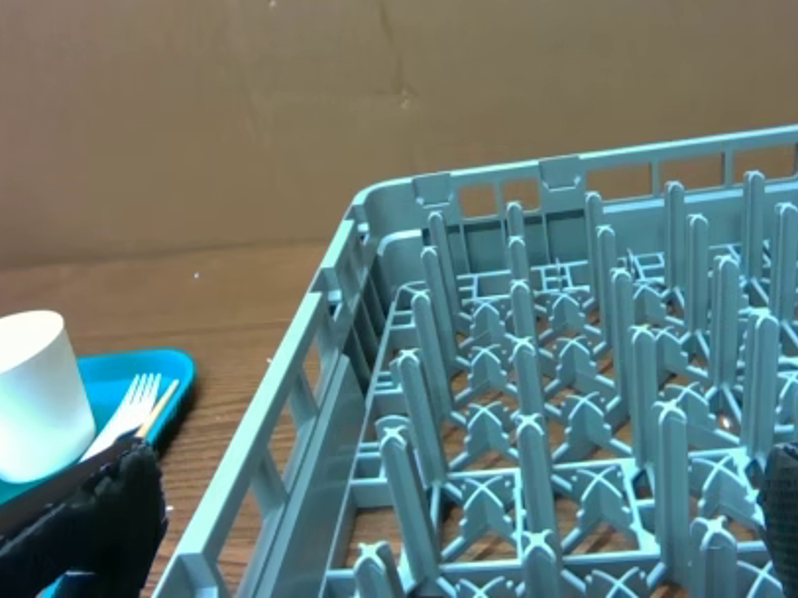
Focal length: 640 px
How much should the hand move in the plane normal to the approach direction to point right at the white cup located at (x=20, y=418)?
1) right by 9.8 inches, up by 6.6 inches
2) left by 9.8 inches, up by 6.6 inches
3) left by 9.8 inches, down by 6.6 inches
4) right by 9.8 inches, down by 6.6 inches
3
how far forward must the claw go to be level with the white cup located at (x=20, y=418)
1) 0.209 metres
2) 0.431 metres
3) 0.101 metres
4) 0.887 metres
1
